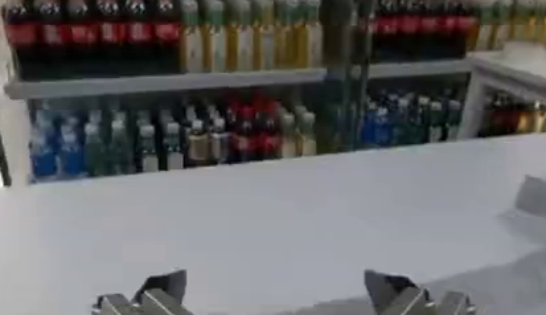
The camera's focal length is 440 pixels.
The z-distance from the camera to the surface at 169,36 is 118 centimetres.
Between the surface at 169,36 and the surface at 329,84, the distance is 50 centimetres.
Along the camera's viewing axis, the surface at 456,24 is 145 centimetres out.
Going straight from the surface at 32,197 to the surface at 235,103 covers 96 centimetres.
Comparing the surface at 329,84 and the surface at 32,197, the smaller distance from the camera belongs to the surface at 32,197.
